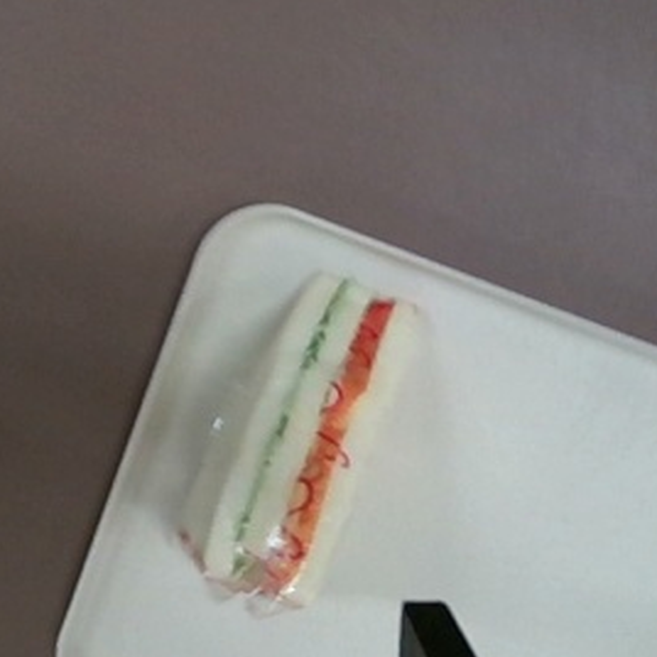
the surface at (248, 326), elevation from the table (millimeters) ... 0
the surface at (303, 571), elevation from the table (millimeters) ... 85
